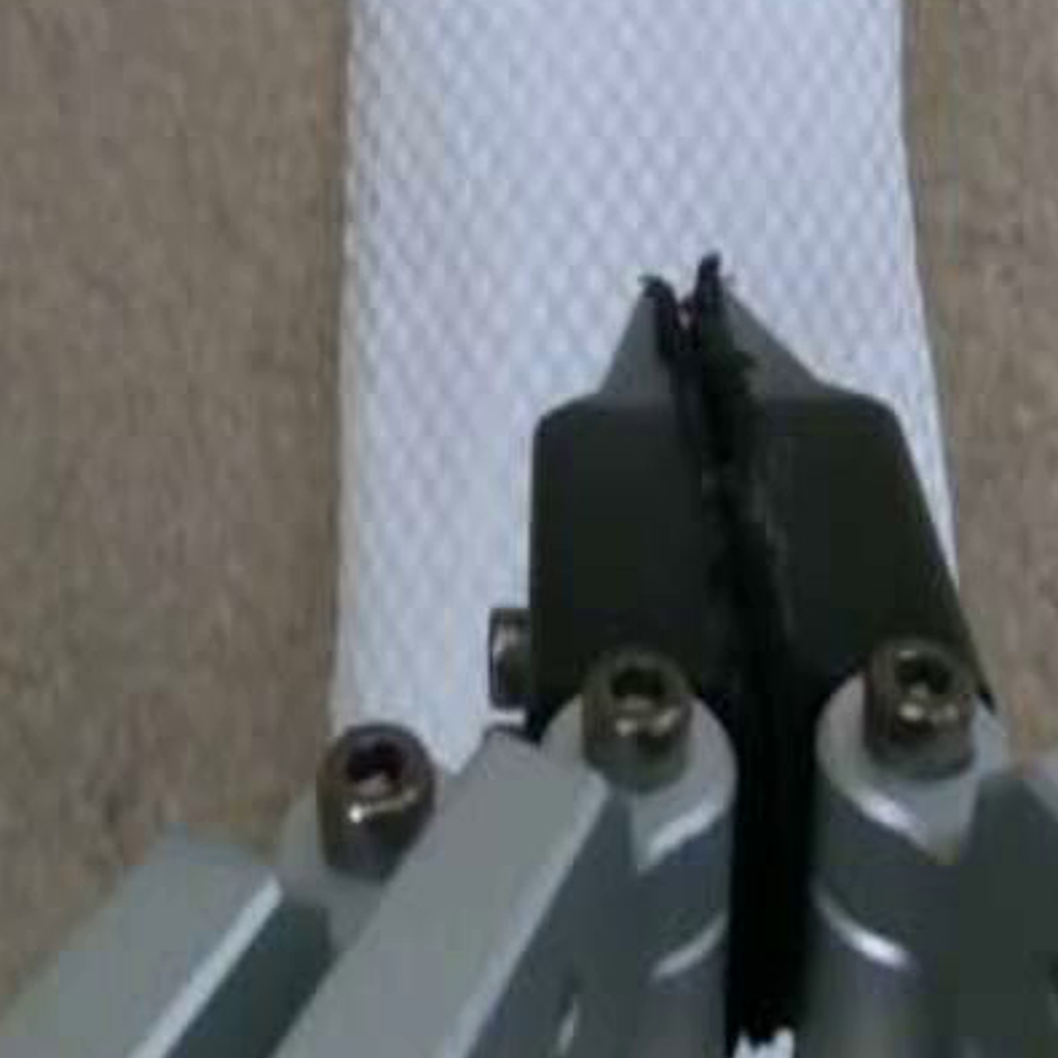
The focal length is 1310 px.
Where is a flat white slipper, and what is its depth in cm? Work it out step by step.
Position in the image: (614, 79)
Edge pixels: (346, 94), (901, 104)
Apparent size = √((901 − 346)² + (104 − 94)²) = 555 px
Physical size ≈ 9.2 cm
Depth = focal length × physical size / apparent size = 1310 × 9.2 / 555 = 21.7 cm
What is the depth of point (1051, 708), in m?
0.225
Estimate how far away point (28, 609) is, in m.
0.193
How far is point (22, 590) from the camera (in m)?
0.193
